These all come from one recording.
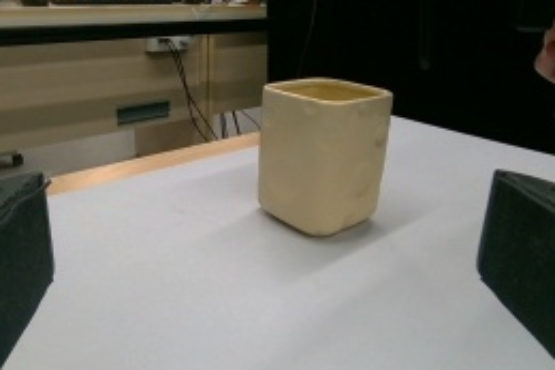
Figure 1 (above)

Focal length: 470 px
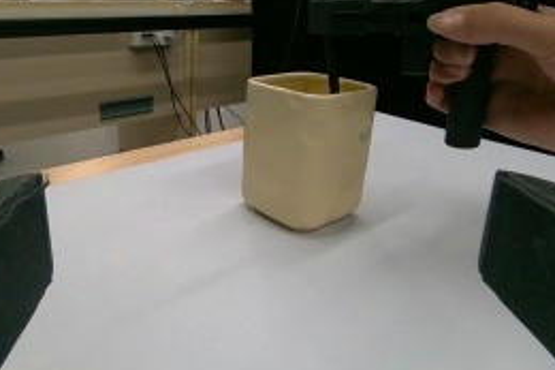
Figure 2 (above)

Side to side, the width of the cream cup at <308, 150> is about 9.7 centimeters.
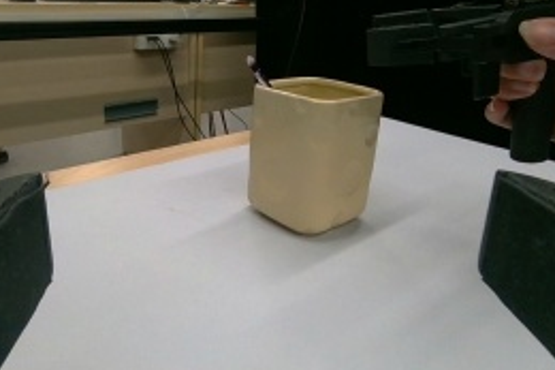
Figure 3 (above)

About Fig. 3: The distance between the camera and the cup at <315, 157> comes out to 33.5 centimeters.
